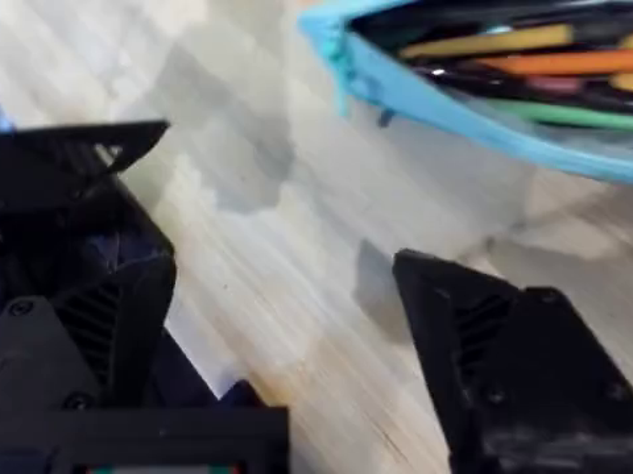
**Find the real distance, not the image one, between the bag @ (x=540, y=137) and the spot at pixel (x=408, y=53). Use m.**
0.113 m

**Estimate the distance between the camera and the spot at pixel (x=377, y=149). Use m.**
0.344 m

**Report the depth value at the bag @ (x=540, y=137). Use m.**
0.217 m

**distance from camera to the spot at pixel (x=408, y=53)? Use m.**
0.296 m

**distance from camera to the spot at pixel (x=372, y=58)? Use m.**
0.242 m

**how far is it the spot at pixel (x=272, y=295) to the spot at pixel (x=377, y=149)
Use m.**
0.148 m

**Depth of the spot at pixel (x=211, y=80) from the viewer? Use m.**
0.409 m

